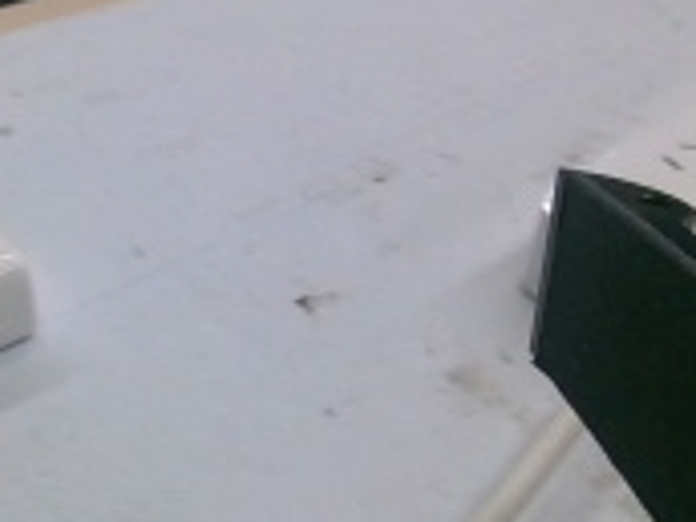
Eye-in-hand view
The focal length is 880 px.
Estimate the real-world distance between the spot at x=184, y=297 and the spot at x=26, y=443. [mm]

70

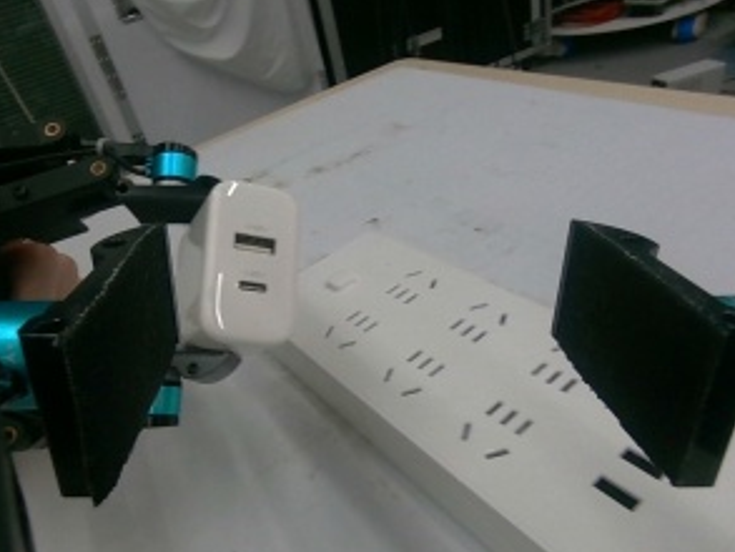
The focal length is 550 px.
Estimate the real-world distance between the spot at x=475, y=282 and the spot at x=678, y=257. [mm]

115

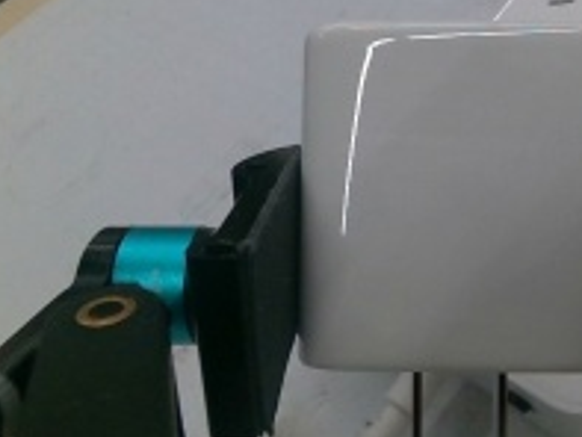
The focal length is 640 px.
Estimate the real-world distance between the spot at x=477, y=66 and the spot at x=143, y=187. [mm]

191

